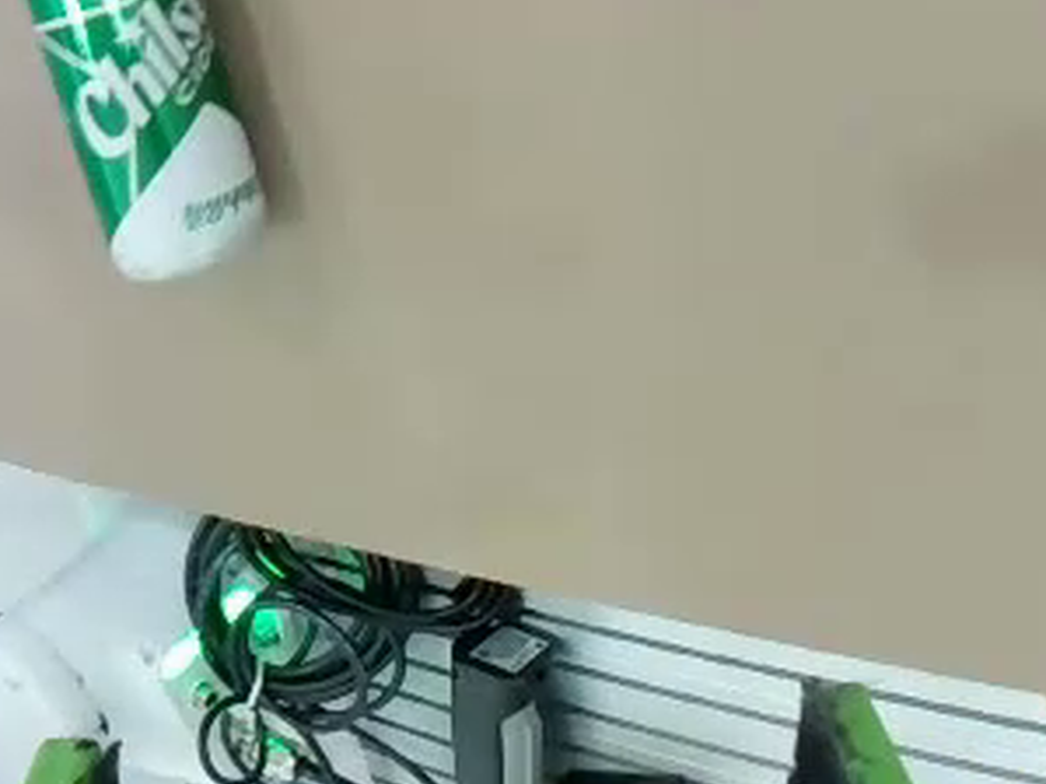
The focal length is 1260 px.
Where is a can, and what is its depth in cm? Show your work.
Pixel: (131, 54)
Edge pixels: (51, 81), (215, 30)
Apparent size = sqrt((215 - 51)^2 + (81 - 30)^2) = 172 px
Real size: about 5.2 cm
Depth = focal length * real size / apparent size = 1260 * 5.2 / 172 = 38.1 cm
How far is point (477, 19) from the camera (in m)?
0.320
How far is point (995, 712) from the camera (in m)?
0.487
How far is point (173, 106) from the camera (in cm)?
36.1
